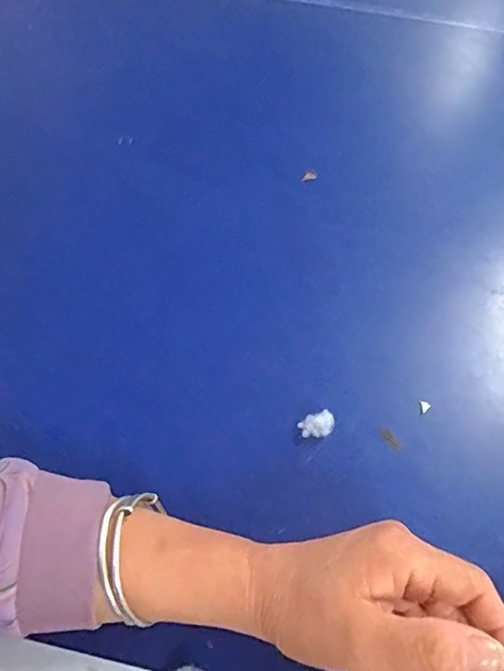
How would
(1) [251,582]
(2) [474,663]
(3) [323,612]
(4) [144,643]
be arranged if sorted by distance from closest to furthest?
(2) [474,663] < (3) [323,612] < (1) [251,582] < (4) [144,643]

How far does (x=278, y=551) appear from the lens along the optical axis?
27.1 centimetres

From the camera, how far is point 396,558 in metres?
0.241

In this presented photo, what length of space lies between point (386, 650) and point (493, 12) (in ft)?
2.570

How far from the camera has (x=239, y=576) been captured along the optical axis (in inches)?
10.18

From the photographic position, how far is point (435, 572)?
0.239 metres

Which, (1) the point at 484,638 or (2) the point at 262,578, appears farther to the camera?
(2) the point at 262,578

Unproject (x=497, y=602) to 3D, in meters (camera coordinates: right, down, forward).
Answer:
(0.116, 0.126, 0.235)

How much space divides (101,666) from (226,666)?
7.1 centimetres

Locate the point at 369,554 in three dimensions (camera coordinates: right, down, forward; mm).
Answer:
(57, 108, 243)

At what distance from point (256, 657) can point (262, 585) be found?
0.069 meters

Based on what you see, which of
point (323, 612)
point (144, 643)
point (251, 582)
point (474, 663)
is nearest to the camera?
point (474, 663)

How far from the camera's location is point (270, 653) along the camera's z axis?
0.951 ft

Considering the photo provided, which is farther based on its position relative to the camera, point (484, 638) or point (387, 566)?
point (387, 566)

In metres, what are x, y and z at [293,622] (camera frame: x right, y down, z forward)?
(0.020, 0.138, 0.238)

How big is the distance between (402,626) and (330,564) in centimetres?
4.3

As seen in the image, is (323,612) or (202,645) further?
(202,645)

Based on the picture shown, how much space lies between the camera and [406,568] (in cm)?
23.9

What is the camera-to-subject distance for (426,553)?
9.62 inches

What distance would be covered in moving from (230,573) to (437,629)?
4.02 inches

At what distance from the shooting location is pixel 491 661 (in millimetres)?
209

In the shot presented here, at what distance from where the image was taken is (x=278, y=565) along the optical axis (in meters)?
0.261

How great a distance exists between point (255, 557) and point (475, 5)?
76.8cm
